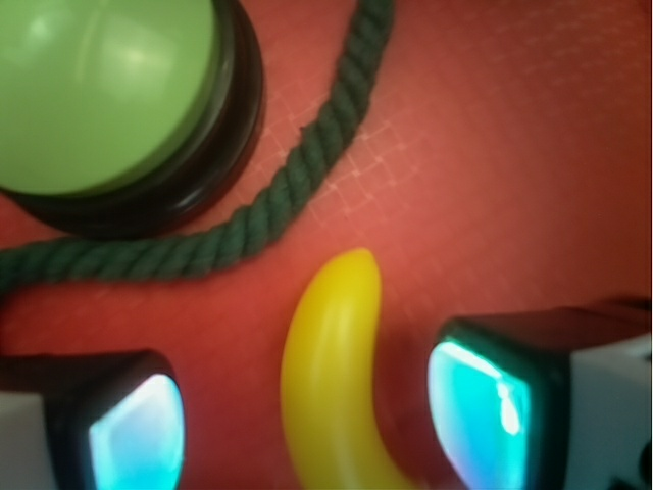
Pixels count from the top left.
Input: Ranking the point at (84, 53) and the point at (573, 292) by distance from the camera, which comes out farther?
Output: The point at (573, 292) is further away.
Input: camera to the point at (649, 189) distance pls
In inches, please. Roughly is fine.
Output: The depth is 4 inches.
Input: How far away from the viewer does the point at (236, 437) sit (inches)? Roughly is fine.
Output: Around 4 inches.
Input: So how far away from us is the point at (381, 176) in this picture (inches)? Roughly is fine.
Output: Approximately 4 inches.
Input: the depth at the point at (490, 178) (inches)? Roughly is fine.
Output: It's roughly 4 inches from the lens.
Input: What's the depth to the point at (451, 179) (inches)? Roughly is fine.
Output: 4 inches.
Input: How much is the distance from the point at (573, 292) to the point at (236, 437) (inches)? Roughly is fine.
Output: Looks like 5 inches.
